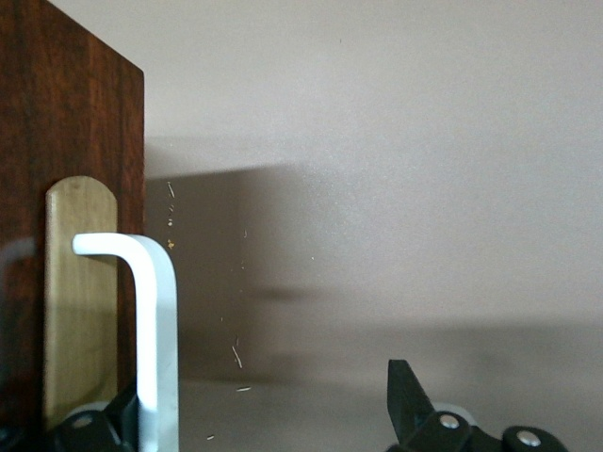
please estimate depth for the spot at column 46, row 320
Report lengths in centimetres.
Answer: 12.2 centimeters.
At which pixel can you see the handle, and how far away, in centimetres? Not visible? Then just say "unknown".
Answer: column 155, row 324, 11.7 centimeters
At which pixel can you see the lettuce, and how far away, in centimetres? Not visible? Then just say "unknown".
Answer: unknown
What is the depth value of the spot at column 214, row 330? Report lengths in centimetres.
Answer: 28.6 centimeters.
